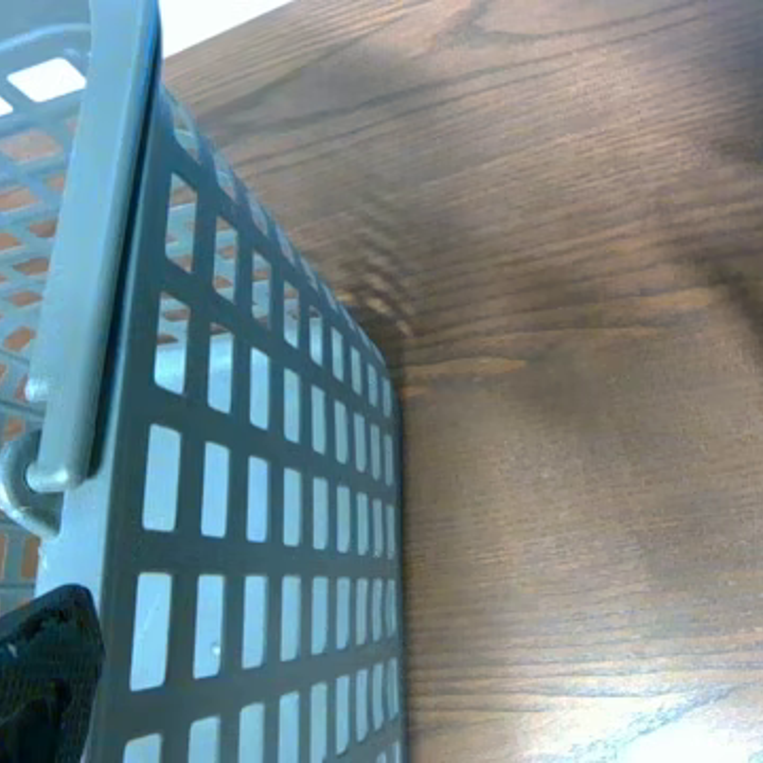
**How far left or right should I steer the arm to line up with the grey basket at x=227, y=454?**
left 61 millimeters

**The grey basket: how far in front of the fingers, along the direction the hand points?**
99 millimeters

